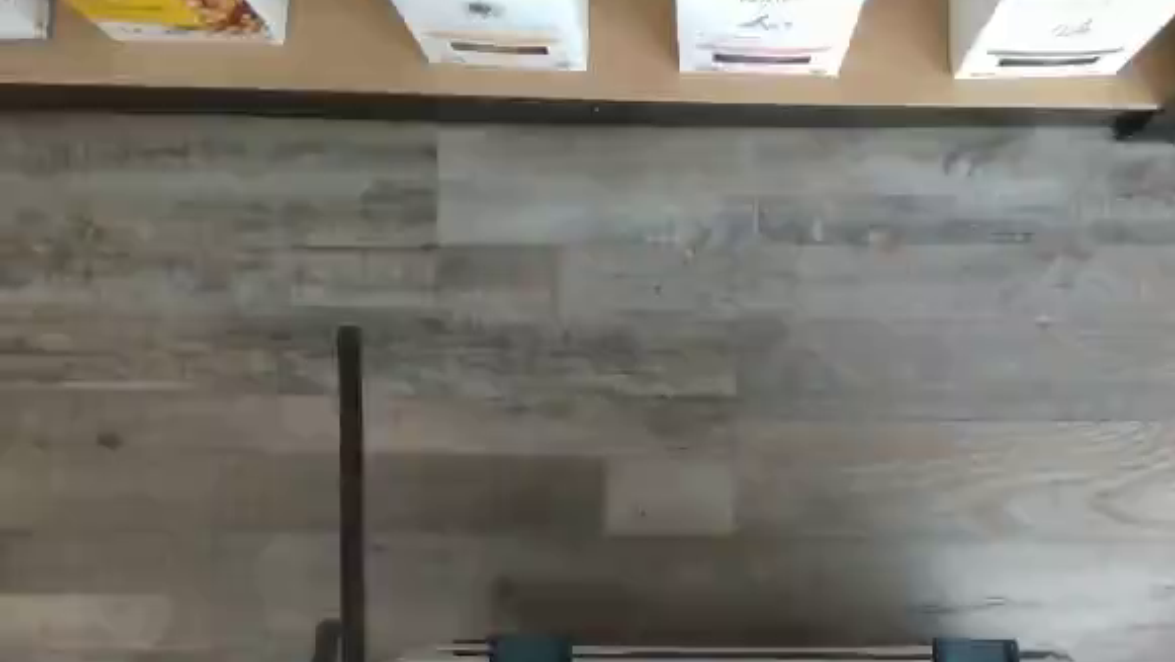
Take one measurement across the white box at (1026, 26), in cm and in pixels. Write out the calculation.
Actual size ≈ 14.2 cm
Edges: (951, 26), (1161, 26)
Size in pixels = 1161 - 951 = 210 px
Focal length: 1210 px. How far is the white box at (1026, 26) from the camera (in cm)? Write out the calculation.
Depth = focal length · actual size / size in pixels = 1210 · 14.2 / 210 = 81.8 cm
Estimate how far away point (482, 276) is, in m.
0.996
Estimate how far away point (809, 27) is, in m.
0.815
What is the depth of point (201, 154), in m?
1.003
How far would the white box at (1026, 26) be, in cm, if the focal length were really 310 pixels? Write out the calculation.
Depth = focal length · actual size / size in pixels = 310 · 14.2 / 210 = 21.0 cm
